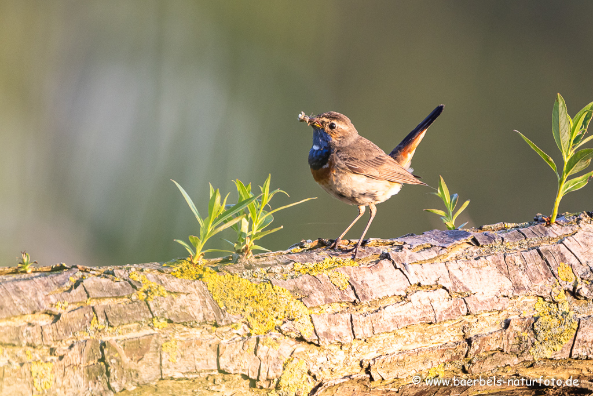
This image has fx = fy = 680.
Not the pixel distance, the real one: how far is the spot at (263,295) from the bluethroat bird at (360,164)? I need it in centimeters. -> roughly 22.9 centimeters
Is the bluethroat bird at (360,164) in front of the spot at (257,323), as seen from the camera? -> No
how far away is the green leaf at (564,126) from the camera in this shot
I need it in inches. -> I'd say 17.9 inches.
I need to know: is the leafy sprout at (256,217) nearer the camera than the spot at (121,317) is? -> No
